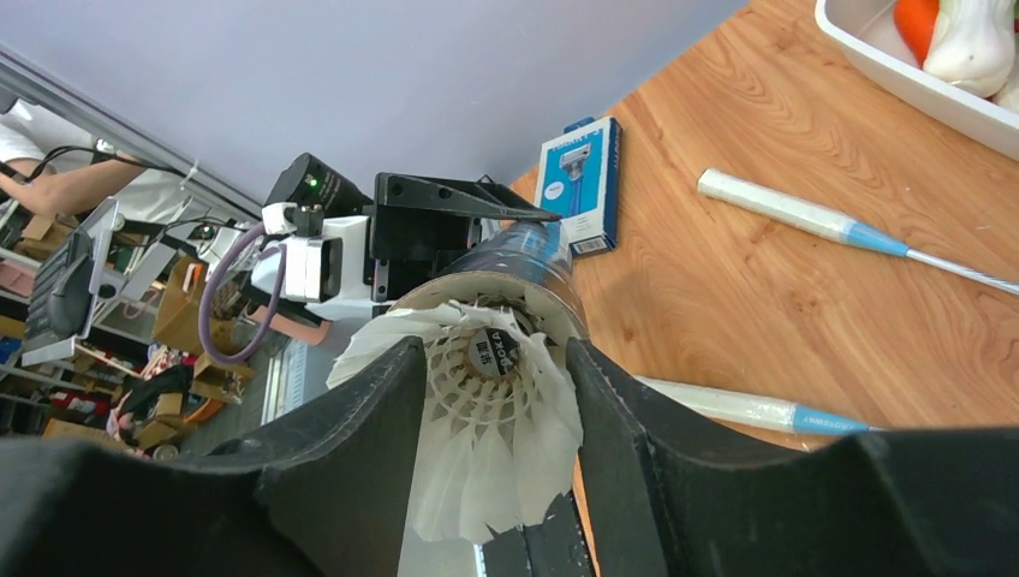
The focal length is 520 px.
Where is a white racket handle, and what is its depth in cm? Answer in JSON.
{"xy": [804, 215], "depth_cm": 47.0}
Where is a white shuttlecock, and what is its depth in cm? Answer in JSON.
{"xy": [500, 420], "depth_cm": 15.5}
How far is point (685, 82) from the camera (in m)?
0.676
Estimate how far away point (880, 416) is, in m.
0.386
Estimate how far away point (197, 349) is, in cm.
298.8
